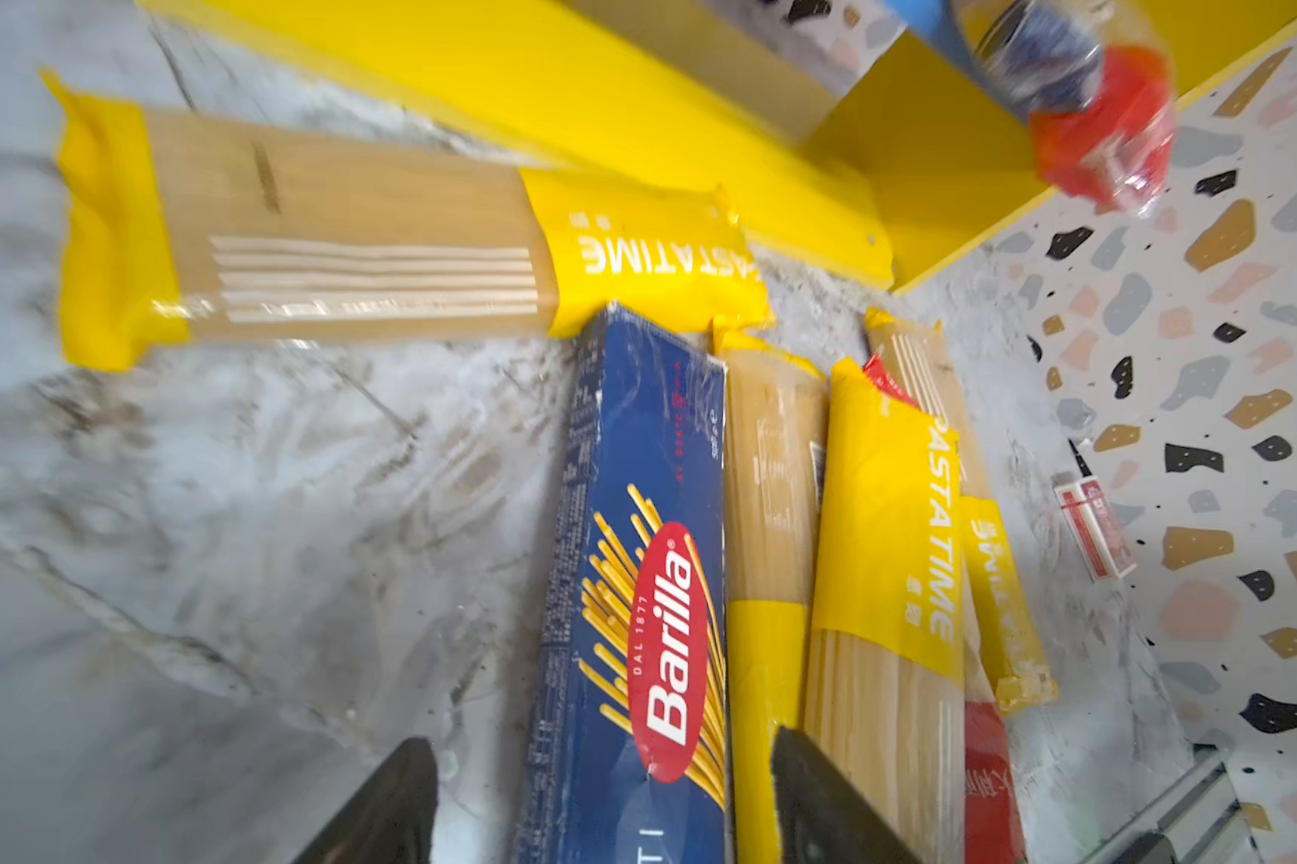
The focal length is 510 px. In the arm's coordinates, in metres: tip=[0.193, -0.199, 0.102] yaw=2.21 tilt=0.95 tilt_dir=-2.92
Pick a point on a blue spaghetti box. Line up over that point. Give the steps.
Blue spaghetti box: pixel (624, 810)
Spot straight below the gripper: (452, 736)
Error right in the image ~ 0.048 m
Error up in the image ~ -0.019 m
Image right, in the arm's axes = (cos(yaw), sin(yaw)) = (cos(2.21), sin(2.21)) = (-0.597, 0.803)
Image up, in the arm's axes = (-sin(yaw), cos(yaw)) = (-0.803, -0.597)
Move = error right * image right + error up * image up = 0.048 * (-0.597, 0.803) + (-0.019) * (-0.803, -0.597) = (-0.013, 0.050) m
Target = tip + move = (0.193, -0.199) + (-0.013, 0.050) = (0.180, -0.149) m
Distance to move = sqrt((-0.013)**2 + 0.050**2) = 0.052 m
Already lined up (within 0.02 m)? 0.052 >= 0.02, so no
